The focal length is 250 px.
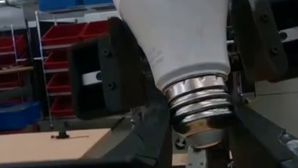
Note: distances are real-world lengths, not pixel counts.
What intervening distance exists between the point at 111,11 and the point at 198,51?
3747 millimetres

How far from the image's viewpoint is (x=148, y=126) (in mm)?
80

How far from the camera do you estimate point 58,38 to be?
11.741ft

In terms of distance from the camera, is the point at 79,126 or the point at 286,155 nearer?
the point at 286,155

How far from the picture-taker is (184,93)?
95 mm

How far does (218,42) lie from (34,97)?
159.64 inches

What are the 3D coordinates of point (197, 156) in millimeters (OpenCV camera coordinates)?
(134, 198, 679)

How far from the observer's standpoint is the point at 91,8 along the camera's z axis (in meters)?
3.50

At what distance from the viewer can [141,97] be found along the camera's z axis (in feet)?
0.57

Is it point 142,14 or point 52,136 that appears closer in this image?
point 142,14

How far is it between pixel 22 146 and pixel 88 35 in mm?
2665

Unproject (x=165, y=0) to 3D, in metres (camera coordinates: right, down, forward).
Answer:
(0.007, -0.034, 0.101)

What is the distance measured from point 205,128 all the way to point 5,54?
4975mm

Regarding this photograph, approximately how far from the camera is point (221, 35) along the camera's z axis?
10.2cm

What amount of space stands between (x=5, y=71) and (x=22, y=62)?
0.70 metres

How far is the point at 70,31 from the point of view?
11.912 feet

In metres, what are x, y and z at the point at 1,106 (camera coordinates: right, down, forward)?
(-1.816, 0.275, 3.377)

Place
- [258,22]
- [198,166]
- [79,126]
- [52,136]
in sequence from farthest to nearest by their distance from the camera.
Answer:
[79,126], [52,136], [198,166], [258,22]

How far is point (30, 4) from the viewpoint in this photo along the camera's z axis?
5.40 meters

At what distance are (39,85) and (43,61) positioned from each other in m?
0.38

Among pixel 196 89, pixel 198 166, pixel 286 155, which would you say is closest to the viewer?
pixel 286 155

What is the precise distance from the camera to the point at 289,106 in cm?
347.5

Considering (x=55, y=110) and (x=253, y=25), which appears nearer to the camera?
(x=253, y=25)
